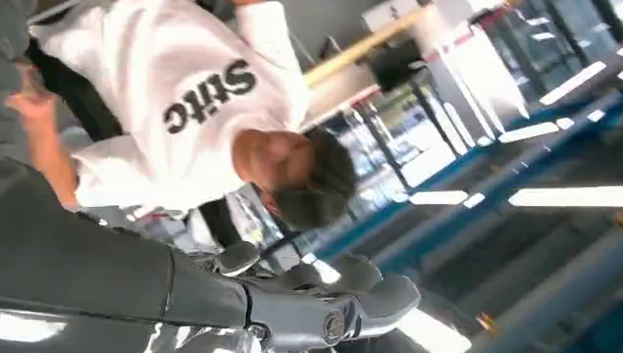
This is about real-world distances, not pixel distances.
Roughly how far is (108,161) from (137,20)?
0.333 meters

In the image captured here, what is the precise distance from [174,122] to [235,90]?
164 millimetres

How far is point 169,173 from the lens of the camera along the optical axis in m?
1.015

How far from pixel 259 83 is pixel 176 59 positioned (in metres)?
0.203

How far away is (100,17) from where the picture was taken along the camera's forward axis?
943mm

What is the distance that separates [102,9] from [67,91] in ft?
0.879

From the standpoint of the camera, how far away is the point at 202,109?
1002mm

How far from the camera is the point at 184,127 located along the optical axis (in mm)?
1004

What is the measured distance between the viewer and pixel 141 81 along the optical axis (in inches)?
38.72

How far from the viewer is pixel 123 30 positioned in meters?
0.956

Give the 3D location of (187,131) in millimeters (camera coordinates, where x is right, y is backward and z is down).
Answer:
(-294, -1006, -107)

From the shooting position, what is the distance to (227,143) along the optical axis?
39.24 inches

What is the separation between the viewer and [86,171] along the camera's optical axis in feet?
3.152

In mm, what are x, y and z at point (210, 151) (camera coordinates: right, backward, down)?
(-239, -1001, -59)

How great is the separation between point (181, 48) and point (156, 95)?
12.6 centimetres

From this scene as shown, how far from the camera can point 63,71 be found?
42.09 inches

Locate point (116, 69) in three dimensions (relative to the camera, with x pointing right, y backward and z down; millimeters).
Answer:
(-458, -982, -252)
